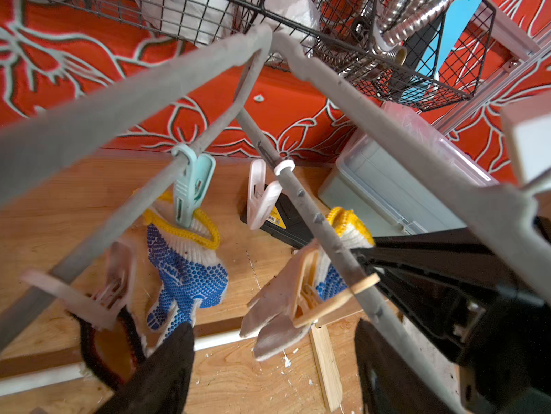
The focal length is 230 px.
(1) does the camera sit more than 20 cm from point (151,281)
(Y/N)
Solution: Y.
